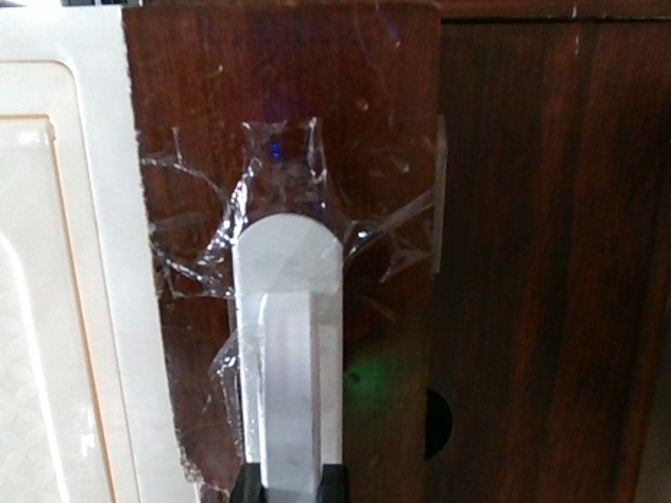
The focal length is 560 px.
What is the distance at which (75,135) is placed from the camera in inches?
8.32

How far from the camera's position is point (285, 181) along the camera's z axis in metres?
0.15

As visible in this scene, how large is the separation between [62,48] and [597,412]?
265mm

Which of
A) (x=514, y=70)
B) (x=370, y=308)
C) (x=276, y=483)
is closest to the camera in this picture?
(x=276, y=483)

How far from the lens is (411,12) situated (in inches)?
5.49

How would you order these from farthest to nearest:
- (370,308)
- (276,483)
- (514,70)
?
(514,70) > (370,308) > (276,483)

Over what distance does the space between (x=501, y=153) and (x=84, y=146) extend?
0.16 m

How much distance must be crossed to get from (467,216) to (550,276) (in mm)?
45

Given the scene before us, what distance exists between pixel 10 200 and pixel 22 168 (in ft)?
0.04

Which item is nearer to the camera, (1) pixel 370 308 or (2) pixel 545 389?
(1) pixel 370 308

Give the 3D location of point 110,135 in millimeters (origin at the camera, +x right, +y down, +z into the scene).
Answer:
(-84, -43, 212)

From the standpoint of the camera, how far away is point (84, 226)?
0.723 feet

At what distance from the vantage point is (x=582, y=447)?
25.5cm

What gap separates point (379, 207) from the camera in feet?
0.50

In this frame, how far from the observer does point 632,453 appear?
25.9cm

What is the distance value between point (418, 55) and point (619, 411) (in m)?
0.20

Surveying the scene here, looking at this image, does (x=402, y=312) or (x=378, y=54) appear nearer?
(x=378, y=54)

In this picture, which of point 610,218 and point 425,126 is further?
point 610,218

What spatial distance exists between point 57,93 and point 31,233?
56 mm

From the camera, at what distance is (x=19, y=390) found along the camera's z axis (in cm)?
23.8

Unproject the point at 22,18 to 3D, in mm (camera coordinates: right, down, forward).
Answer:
(-111, -83, 202)

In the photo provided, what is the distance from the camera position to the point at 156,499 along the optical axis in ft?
0.84

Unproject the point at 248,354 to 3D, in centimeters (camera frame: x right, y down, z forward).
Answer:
(-2.5, 2.9, 15.7)
